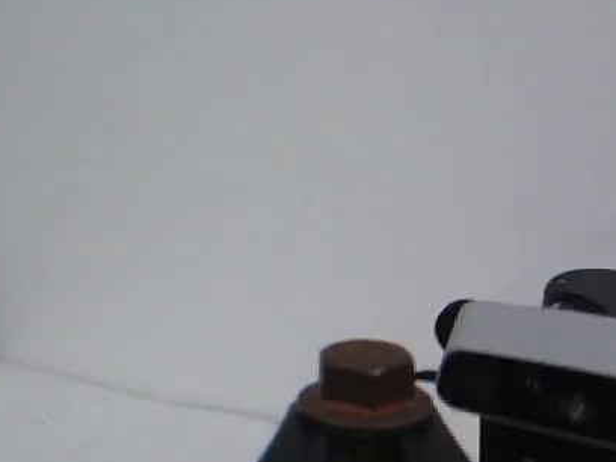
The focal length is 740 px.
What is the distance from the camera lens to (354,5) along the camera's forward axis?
53.3 centimetres

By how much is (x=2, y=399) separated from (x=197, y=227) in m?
0.227

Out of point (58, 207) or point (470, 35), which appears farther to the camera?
point (58, 207)

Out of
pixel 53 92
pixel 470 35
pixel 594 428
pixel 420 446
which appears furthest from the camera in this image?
pixel 53 92

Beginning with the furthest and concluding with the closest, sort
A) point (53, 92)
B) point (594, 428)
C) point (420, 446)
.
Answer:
point (53, 92) → point (594, 428) → point (420, 446)

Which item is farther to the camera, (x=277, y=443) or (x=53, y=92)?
(x=53, y=92)

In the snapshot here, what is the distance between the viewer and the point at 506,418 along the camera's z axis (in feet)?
0.635

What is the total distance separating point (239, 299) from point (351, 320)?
0.315 ft

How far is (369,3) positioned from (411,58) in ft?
0.158

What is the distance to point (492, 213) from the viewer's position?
1.855 feet

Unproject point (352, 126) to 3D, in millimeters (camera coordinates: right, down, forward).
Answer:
(34, -79, 563)

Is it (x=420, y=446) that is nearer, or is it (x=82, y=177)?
(x=420, y=446)

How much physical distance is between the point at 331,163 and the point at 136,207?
0.167 metres

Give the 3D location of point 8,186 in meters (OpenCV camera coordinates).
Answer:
(-0.247, -0.036, 0.634)

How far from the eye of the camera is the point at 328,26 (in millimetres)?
542

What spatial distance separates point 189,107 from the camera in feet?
1.911

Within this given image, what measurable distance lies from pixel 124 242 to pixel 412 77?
0.275 m

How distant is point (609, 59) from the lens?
51.2 centimetres

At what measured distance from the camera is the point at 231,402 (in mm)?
666

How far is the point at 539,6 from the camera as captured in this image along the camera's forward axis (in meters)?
0.510

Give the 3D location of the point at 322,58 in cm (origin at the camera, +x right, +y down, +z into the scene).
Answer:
(1.1, -12.7, 55.0)

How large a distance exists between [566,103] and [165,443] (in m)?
0.419

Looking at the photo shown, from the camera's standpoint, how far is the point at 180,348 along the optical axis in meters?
0.657
